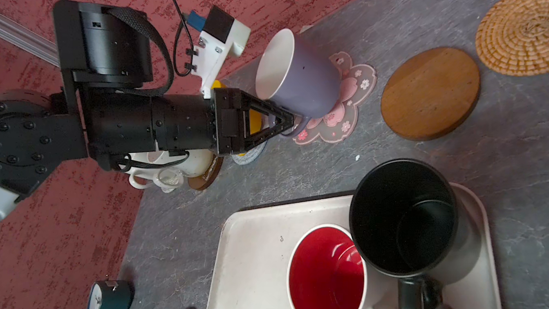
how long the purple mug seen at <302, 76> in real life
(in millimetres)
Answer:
118 millimetres.
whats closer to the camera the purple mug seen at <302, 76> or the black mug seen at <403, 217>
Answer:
the black mug
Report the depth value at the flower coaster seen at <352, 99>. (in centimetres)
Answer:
The depth is 39.9 centimetres.
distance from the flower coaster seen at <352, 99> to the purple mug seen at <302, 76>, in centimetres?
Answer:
Looks like 9.7 centimetres.
